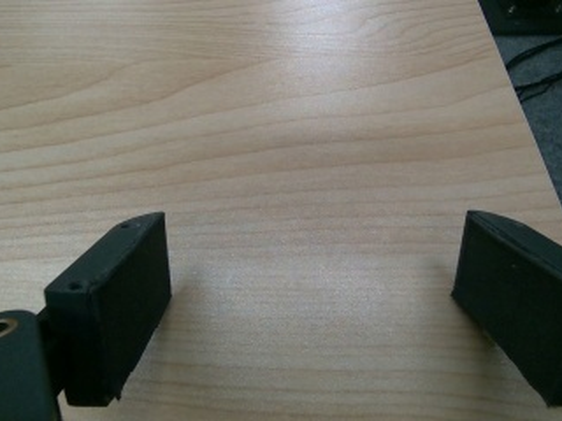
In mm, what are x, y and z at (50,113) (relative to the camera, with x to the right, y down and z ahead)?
(-85, -36, 141)

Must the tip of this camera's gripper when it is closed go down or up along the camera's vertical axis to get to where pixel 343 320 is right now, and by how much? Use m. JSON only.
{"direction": "down", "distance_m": 0.022}

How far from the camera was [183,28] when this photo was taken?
162 mm

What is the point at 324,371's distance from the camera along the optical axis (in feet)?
0.31

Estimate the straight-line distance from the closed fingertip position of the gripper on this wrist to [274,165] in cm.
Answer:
2.7

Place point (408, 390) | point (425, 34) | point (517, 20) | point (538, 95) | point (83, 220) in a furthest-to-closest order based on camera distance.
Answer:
point (517, 20)
point (538, 95)
point (425, 34)
point (83, 220)
point (408, 390)

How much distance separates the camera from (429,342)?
0.10 meters

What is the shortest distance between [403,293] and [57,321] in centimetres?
8.1

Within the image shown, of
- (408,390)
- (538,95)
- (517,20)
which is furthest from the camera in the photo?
(517,20)

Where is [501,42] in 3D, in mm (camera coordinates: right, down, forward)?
(674, -513, 1156)

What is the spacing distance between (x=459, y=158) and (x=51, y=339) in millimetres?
120

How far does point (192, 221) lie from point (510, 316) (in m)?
0.09

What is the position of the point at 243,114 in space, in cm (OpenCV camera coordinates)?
(-1.3, -3.4, 13.7)

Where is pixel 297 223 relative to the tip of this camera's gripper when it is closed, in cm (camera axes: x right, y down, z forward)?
(-0.4, -0.3, 0.2)

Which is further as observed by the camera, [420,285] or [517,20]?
[517,20]

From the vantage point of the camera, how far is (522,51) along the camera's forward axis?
1.13m

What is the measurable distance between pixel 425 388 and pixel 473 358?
0.048 feet

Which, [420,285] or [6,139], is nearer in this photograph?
[420,285]

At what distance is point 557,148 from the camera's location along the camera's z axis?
958 millimetres

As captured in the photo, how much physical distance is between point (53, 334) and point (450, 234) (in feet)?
0.33

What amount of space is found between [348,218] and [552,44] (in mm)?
1400

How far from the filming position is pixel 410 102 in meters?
0.14

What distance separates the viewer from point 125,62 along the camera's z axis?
15.3cm

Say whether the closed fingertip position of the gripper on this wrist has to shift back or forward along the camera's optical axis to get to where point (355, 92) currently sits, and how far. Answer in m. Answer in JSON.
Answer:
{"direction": "forward", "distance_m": 0.028}

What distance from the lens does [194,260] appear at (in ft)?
0.36

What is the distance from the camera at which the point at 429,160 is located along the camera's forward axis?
0.407 feet

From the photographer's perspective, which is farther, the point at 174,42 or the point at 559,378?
the point at 174,42
